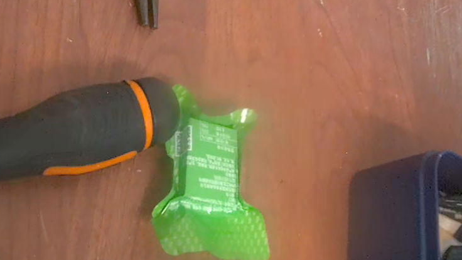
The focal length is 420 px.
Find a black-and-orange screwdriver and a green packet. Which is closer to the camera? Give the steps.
Black-and-orange screwdriver: at (97, 124), depth ~ 17.9 cm
Green packet: at (206, 218), depth ~ 21.2 cm
Depths: 17.9 < 21.2
Closer to the camera: black-and-orange screwdriver
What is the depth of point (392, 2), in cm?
39.0
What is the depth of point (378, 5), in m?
0.376
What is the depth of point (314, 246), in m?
0.268
